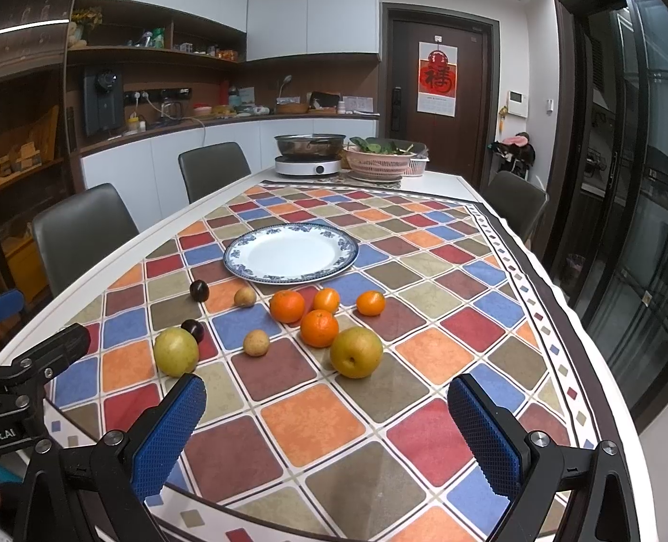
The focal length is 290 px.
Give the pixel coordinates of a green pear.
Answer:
(176,352)

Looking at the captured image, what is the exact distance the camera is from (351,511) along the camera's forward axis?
154 mm

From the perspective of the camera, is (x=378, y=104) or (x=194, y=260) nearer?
(x=194, y=260)

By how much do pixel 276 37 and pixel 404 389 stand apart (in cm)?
241.5

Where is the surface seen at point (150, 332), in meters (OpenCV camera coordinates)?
(-0.227, 0.074, 0.307)

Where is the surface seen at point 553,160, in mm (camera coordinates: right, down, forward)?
(1463, -761, 1453)

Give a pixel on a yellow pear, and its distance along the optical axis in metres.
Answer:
[356, 352], 0.247 metres

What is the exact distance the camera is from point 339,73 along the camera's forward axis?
6.540 feet

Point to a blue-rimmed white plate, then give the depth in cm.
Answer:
(237, 258), 45.1 cm

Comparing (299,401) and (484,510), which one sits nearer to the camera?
(484,510)

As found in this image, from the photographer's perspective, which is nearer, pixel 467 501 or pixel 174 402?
pixel 174 402

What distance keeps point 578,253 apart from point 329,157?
1.89 meters

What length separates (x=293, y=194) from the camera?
31.80 inches

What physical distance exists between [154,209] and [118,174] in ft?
0.91

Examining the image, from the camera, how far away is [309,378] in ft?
0.87

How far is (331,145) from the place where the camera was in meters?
0.95

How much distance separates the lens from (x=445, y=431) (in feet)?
0.69

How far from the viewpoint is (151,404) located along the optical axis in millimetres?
220

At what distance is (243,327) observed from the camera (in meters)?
0.33

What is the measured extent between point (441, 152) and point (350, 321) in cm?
243.8
